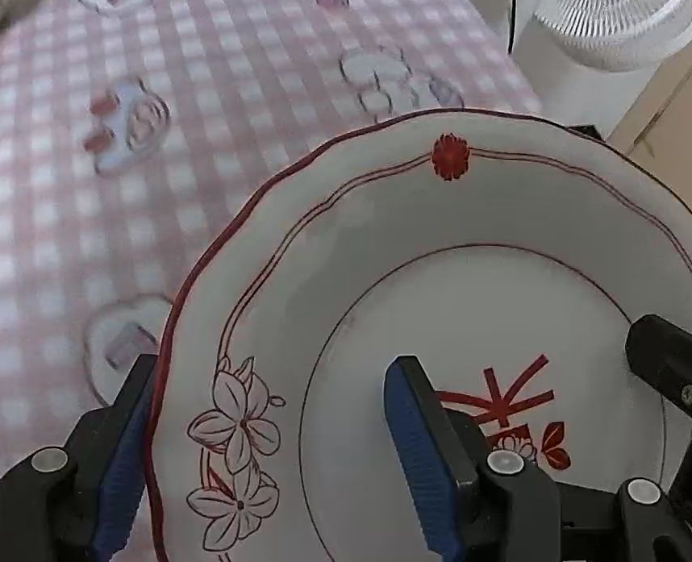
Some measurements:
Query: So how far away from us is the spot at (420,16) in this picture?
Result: Around 309 mm.
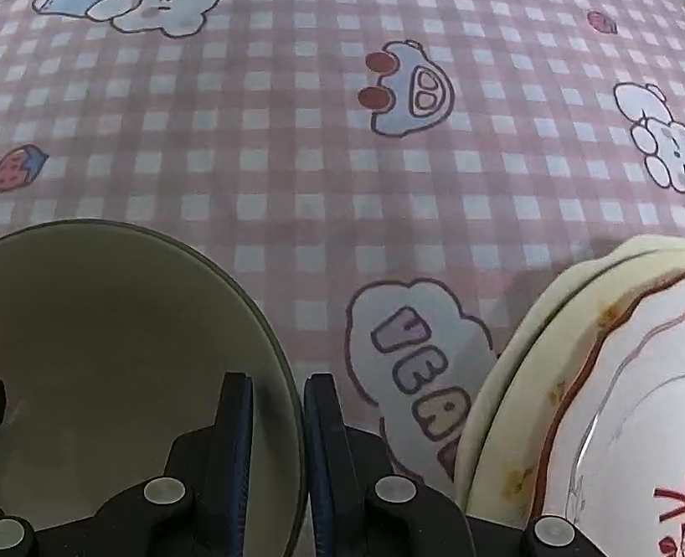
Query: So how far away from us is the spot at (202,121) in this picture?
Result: Around 226 mm.
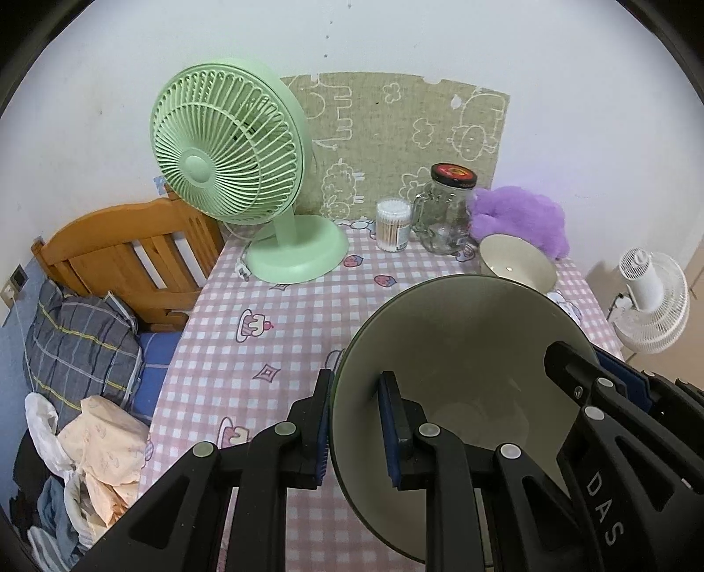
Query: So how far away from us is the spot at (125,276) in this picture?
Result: Around 585 mm.
